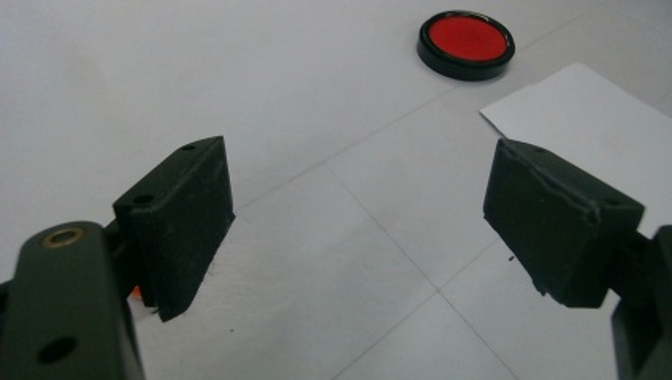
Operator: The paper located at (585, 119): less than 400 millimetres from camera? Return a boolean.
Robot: true
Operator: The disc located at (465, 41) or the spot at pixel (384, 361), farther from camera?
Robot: disc located at (465, 41)
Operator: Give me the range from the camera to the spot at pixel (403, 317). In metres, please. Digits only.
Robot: 0.150
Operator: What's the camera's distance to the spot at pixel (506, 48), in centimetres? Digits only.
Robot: 24.1
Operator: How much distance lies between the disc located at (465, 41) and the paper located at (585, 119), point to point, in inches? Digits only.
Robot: 3.7
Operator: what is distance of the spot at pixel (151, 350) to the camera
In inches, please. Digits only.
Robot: 5.5
